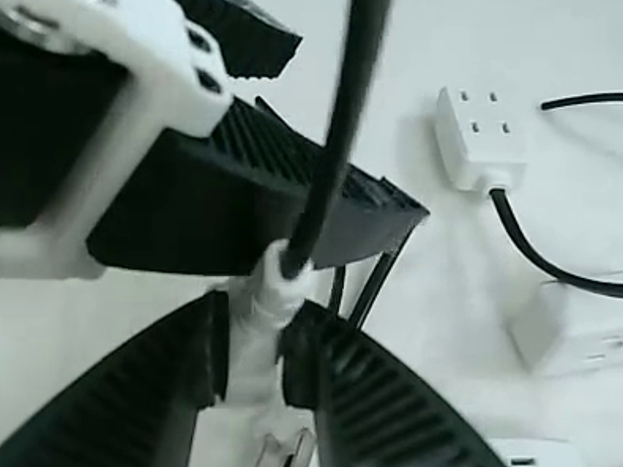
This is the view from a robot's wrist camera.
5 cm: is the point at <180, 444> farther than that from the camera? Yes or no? Yes.
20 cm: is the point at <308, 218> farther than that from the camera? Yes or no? No.
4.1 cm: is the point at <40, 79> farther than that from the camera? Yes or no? Yes.
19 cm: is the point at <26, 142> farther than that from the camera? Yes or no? No.
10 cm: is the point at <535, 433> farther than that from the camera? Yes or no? Yes.
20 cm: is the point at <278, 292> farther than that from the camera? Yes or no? No.
